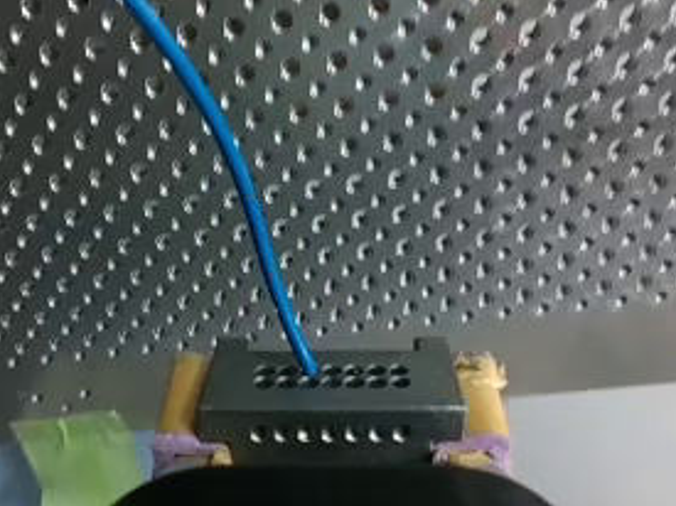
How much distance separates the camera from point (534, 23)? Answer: 30.8 cm.
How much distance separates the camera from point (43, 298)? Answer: 39.4 cm.
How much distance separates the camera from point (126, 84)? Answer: 32.2 cm.
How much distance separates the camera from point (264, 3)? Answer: 30.2 cm.
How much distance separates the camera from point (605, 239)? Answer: 37.1 cm.
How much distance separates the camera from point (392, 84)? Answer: 32.3 cm.
